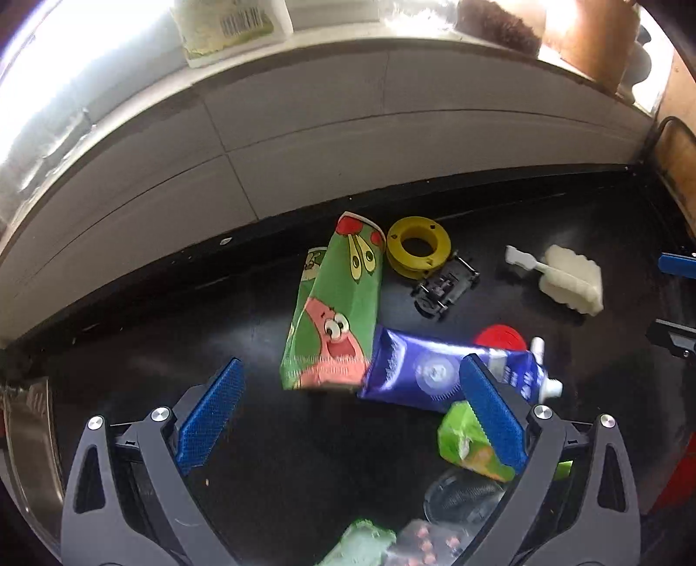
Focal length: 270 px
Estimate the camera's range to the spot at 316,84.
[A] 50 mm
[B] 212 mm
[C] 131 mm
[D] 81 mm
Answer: C
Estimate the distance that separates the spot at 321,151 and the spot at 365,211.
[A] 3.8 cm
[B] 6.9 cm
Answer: B
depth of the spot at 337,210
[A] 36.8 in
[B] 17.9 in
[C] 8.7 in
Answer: C
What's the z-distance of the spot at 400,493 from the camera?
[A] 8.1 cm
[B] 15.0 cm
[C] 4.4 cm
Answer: B
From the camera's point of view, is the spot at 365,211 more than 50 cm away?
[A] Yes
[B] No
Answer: B
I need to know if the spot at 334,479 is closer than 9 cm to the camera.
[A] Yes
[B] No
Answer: B
